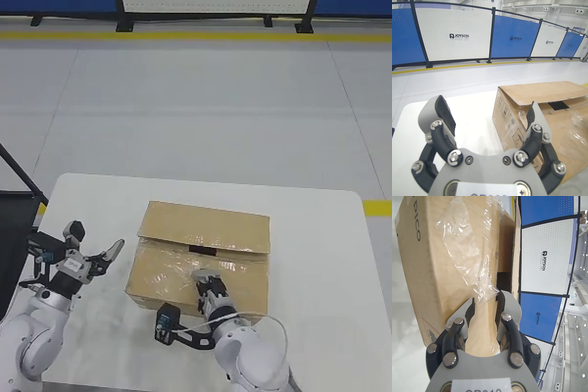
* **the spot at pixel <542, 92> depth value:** 0.24 metres.
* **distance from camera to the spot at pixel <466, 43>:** 1.96 metres.
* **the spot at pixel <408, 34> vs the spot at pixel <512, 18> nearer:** The spot at pixel <408, 34>.
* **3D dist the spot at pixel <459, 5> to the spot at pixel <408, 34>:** 1.06 metres.
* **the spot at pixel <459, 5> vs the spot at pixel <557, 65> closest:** The spot at pixel <459, 5>.
